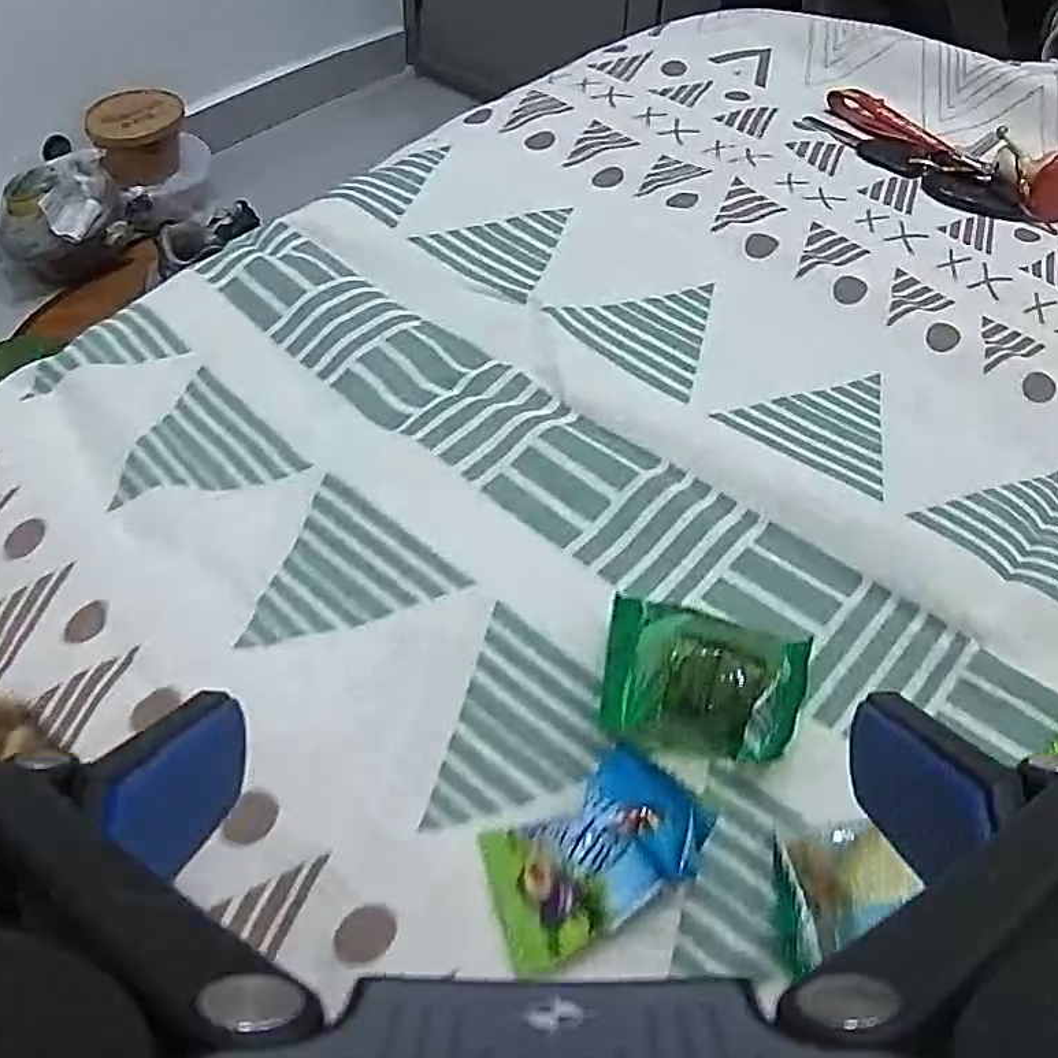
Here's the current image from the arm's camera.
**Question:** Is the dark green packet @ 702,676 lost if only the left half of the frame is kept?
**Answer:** yes

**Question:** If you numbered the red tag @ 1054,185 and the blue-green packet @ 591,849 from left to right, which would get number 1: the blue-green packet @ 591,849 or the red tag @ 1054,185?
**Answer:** the blue-green packet

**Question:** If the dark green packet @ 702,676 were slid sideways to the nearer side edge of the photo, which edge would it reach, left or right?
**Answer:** right

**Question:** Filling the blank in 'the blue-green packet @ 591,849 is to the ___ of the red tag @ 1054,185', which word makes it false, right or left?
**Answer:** right

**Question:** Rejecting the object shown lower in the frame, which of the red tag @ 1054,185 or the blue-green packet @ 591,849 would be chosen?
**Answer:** the red tag

